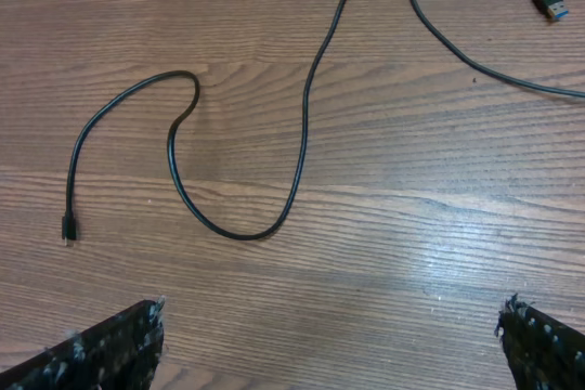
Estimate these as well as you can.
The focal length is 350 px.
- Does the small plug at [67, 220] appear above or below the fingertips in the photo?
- above
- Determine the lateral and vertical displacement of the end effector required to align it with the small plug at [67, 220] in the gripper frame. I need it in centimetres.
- left 25.0 cm, then down 9.1 cm
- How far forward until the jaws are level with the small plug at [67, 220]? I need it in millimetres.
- around 210 mm
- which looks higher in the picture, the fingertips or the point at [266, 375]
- the fingertips
